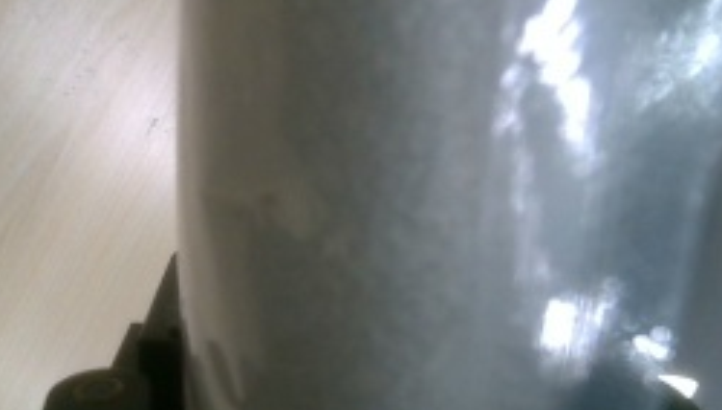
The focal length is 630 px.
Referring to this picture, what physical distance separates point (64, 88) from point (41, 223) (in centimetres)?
7.7

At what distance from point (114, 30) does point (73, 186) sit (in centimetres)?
8.5

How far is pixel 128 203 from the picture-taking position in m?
0.38

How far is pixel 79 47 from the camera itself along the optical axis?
26.2 centimetres

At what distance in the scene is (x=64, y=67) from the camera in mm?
259

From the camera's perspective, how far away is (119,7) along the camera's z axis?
10.82 inches

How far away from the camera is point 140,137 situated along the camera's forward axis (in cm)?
34.8

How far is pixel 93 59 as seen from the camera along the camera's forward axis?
0.903ft

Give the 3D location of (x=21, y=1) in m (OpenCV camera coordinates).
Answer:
(-0.124, -0.075, 0.218)

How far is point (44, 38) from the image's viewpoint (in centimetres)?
23.9

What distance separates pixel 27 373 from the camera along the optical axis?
36.2cm

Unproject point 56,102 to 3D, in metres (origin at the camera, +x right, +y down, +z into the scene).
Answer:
(-0.134, -0.046, 0.264)

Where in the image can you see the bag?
(411, 232)

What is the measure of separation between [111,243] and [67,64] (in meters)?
0.15

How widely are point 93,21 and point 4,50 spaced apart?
0.05 metres
